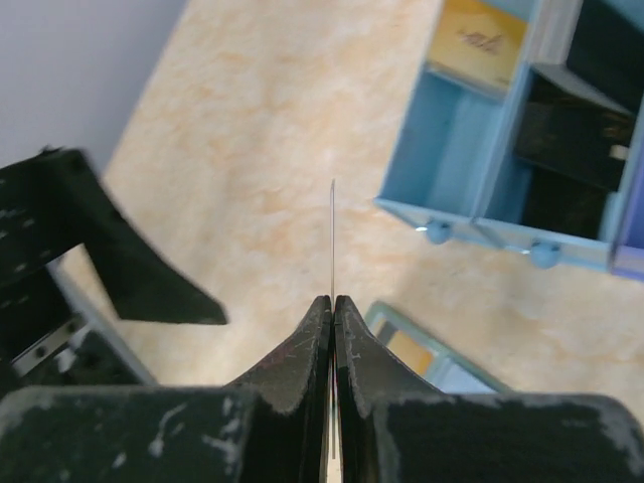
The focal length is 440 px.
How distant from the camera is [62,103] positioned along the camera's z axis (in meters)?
0.623

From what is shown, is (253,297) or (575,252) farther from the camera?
(253,297)

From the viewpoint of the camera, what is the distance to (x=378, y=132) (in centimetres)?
40.9

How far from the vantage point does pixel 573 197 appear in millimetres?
293

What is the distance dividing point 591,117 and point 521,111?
1.96 inches

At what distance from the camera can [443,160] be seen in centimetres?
35.8

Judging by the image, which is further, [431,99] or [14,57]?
[14,57]

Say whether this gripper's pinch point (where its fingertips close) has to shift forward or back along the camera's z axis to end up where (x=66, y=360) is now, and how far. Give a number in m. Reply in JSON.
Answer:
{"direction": "forward", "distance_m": 0.088}

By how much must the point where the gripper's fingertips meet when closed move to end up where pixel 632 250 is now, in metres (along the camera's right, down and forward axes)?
(0.155, -0.017, 0.064)

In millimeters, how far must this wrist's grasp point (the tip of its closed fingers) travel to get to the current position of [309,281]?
267

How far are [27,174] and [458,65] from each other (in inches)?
10.62

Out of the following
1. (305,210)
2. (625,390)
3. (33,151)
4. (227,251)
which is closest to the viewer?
(625,390)

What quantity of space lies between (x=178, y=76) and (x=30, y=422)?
64.7cm

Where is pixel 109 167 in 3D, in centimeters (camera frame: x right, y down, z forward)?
(-31.2, -10.9, 65.6)

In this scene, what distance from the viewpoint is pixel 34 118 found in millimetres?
609

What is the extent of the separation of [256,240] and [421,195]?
0.193m

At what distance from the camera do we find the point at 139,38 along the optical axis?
2.149ft

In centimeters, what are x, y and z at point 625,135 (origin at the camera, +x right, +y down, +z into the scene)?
(20.5, -7.2, 28.1)

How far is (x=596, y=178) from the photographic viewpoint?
0.906ft

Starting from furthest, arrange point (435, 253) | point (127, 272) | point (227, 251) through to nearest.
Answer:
point (227, 251), point (435, 253), point (127, 272)

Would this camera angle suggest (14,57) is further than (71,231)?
Yes

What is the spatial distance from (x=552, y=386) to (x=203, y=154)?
445 millimetres

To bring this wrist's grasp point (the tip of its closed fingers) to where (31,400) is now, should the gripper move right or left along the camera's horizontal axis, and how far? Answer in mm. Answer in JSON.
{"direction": "left", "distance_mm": 27}

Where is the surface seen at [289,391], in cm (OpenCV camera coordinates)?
(-0.5, 2.5, 7.3)

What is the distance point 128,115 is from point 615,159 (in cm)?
66.0

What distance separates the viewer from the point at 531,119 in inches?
10.97

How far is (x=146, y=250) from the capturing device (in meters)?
0.234
